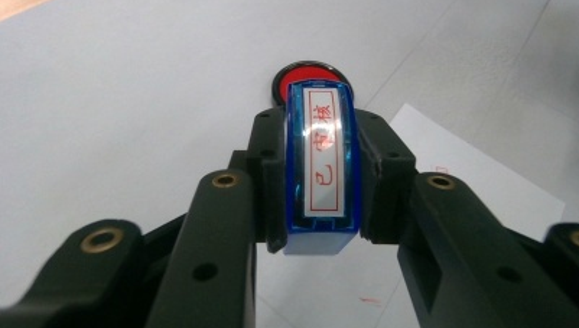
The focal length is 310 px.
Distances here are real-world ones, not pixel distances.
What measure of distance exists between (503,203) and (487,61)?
0.17 m

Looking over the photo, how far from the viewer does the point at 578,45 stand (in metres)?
0.35

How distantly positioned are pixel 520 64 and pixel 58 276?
0.41 meters

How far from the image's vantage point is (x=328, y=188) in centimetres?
9.7

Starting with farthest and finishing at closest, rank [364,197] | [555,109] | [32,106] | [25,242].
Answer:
[555,109], [32,106], [25,242], [364,197]

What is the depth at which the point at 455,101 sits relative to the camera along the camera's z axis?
286 millimetres

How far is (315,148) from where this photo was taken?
0.10 meters

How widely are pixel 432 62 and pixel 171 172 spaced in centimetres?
26.6

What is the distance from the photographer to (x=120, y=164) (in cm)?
22.3

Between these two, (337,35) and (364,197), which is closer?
(364,197)

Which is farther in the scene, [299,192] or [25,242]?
[25,242]

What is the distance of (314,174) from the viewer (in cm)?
9.8

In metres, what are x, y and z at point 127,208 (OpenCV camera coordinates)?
(-0.106, 0.029, 0.207)

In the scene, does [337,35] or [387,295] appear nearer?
[387,295]

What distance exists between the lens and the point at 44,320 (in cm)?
4.1

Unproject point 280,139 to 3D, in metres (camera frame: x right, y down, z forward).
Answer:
(-0.003, -0.008, 0.097)

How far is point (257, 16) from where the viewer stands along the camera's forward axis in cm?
31.9

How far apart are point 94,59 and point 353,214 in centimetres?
27.4

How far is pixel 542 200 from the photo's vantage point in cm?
24.3

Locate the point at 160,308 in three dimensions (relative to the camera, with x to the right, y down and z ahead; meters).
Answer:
(-0.019, 0.022, 0.047)

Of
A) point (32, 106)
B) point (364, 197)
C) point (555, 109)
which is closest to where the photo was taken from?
point (364, 197)

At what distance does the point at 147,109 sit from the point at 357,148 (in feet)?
0.67
